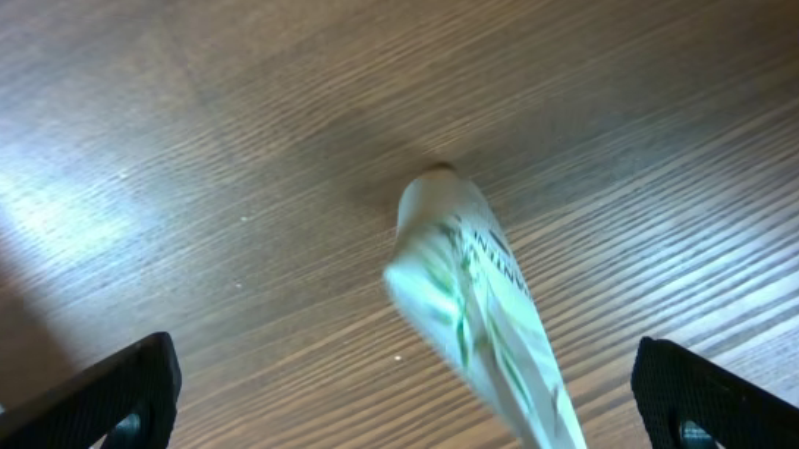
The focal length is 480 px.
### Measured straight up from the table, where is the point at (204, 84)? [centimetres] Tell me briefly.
It's 0.0 centimetres up.

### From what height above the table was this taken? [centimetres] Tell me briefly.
It's 29.3 centimetres up.

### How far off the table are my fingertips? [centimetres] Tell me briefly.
The tips are 20.6 centimetres up.

